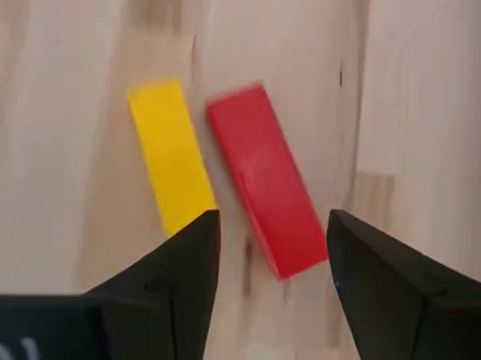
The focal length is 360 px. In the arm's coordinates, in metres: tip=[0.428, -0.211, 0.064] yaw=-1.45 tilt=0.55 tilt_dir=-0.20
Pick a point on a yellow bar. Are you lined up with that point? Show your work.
Yellow bar: pixel (172, 154)
Spot straight below the gripper: (236, 224)
Offset right in the image ≈ -0.033 m
Offset up in the image ≈ 0.030 m
Image right, in the arm's axes = (cos(yaw), sin(yaw)) = (cos(-1.45), sin(-1.45)) = (0.121, -0.993)
Image up, in the arm's axes = (-sin(yaw), cos(yaw)) = (0.993, 0.121)
Move = offset right × image right + offset up × image up = -0.033 × (0.121, -0.993) + 0.030 × (0.993, 0.121) = (0.026, 0.036) m
Target = tip + move = (0.428, -0.211) + (0.026, 0.036) = (0.454, -0.175) m
Distance to move = √(0.026² + 0.036²) = 0.044 m
Lined up (within 0.02 m)? 0.044 ≥ 0.02, so no
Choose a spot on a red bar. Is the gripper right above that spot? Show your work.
Red bar: pixel (268, 193)
Spot straight below the gripper: (236, 224)
Offset right in the image ≈ 0.012 m
Offset up in the image ≈ 0.014 m
Image right, in the arm's axes = (cos(yaw), sin(yaw)) = (cos(-1.45), sin(-1.45)) = (0.121, -0.993)
Image up, in the arm's axes = (-sin(yaw), cos(yaw)) = (0.993, 0.121)
Move = offset right × image right + offset up × image up = 0.012 × (0.121, -0.993) + 0.014 × (0.993, 0.121) = (0.015, -0.010) m
Target = tip + move = (0.428, -0.211) + (0.015, -0.010) = (0.443, -0.221) m
Distance to move = √(0.015² + (-0.010)²) = 0.018 m
Lined up (within 0.02 m)? 0.018 < 0.02, so yes
